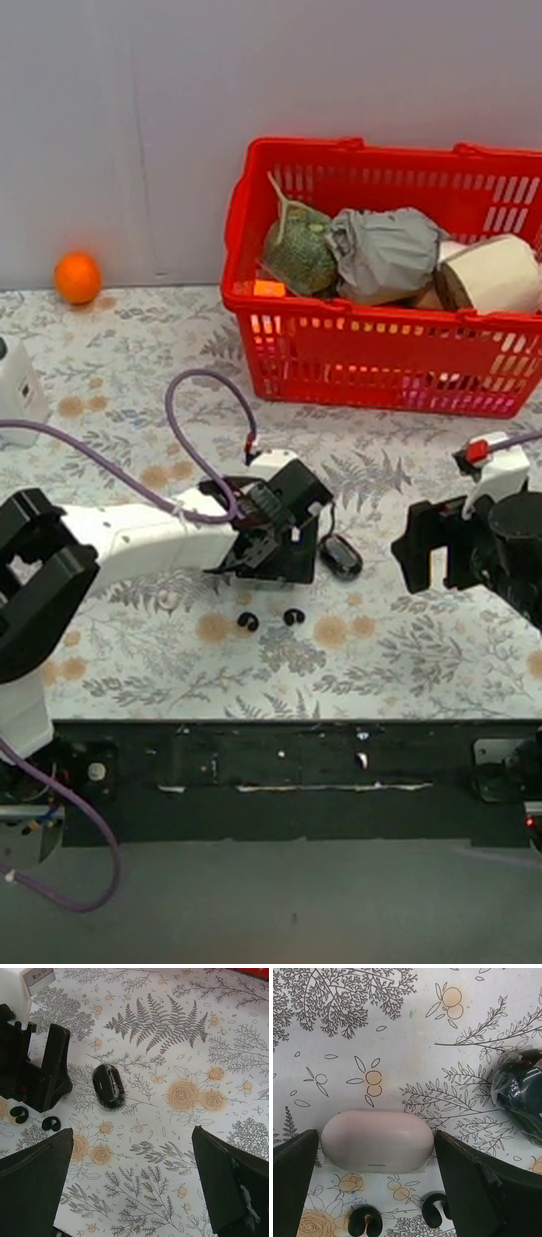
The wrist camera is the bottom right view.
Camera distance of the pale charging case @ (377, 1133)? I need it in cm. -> It's about 12.6 centimeters away.
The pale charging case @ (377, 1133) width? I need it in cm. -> Somewhere near 3.7 centimeters.
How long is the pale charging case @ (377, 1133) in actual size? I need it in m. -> Estimated 0.066 meters.
